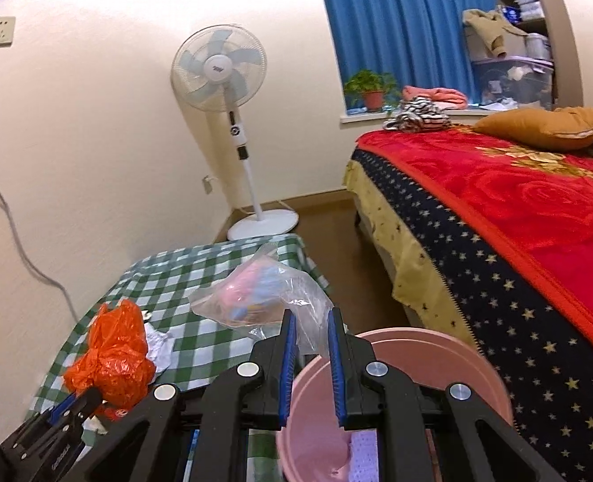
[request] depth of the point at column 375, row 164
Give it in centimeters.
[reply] Around 72.5 centimeters
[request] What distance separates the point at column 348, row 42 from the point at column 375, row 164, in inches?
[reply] Around 65.5 inches
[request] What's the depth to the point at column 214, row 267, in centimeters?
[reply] Around 54.8 centimeters
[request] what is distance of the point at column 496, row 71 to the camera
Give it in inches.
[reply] Around 54.2 inches
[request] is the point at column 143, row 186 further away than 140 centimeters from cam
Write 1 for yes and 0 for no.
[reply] 0
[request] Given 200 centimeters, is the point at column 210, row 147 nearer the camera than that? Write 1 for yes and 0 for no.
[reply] 1
